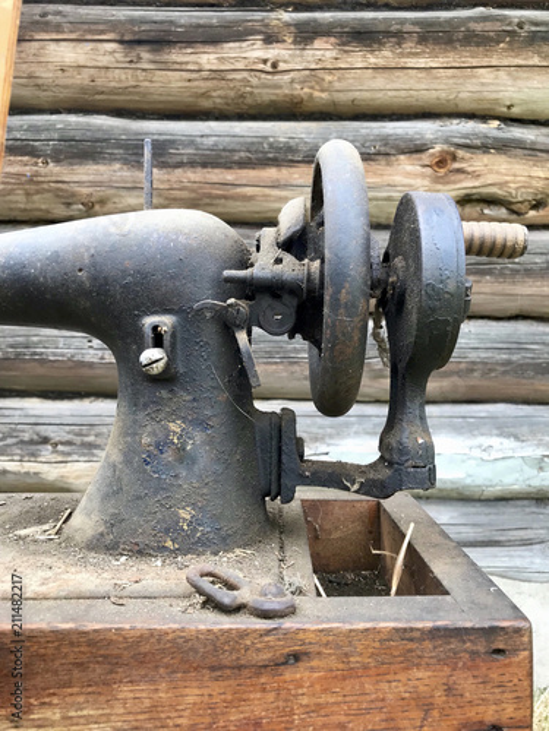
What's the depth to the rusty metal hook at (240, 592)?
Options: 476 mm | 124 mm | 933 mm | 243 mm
476 mm
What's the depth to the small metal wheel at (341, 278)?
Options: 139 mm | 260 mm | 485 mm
485 mm
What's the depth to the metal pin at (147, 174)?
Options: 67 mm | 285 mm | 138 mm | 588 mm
588 mm
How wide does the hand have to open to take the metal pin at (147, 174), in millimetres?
4 mm.
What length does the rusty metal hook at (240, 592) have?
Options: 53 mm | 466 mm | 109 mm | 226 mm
53 mm
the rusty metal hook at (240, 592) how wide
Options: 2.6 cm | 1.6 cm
1.6 cm
